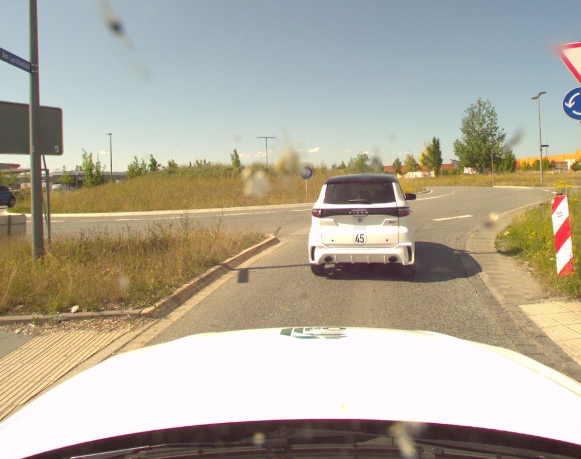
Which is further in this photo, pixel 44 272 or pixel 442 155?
pixel 442 155

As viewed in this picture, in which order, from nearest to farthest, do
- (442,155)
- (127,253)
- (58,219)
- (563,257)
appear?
(563,257)
(127,253)
(58,219)
(442,155)

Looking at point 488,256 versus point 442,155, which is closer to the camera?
point 488,256

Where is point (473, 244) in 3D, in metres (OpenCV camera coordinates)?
(3.50, 0.27, 7.61)

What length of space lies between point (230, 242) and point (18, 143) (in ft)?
13.4

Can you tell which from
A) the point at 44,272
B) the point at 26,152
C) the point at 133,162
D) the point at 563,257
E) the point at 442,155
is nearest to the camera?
the point at 563,257

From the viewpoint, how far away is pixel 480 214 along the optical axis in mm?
11633

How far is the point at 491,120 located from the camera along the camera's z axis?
1991 inches

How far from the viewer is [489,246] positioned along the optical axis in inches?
292

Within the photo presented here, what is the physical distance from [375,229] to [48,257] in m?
4.75

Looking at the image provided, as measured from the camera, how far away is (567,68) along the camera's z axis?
6.57 meters

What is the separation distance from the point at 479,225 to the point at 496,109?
49.3 meters

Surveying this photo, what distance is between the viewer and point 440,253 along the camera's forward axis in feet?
23.1

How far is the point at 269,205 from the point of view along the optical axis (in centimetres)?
1633

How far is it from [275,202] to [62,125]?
10299 millimetres

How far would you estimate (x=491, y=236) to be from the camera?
27.1 ft

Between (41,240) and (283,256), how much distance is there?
4321 millimetres

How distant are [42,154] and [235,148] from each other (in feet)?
66.8

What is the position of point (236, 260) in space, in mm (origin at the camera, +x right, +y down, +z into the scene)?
(-884, 476, 6859)

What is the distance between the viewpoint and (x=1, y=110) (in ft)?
22.7

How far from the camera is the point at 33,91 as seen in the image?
230 inches

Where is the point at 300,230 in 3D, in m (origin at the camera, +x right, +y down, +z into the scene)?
(0.28, 0.00, 10.15)

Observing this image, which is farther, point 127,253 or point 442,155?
point 442,155
